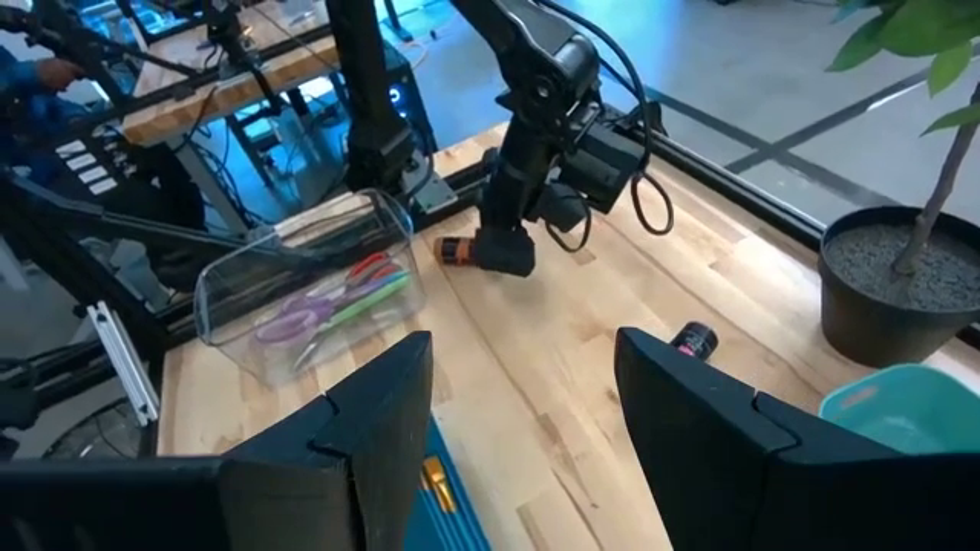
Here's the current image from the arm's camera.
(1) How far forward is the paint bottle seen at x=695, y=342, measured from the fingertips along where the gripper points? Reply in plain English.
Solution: The remaining forward travel before the fingers are even with the paint bottle seen at x=695, y=342 is 30.4 centimetres.
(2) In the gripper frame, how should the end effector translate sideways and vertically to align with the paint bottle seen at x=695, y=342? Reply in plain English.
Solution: To center the paint bottle seen at x=695, y=342 on the tool axis, the gripper moves 17.8 centimetres to the right and 16.3 centimetres down.
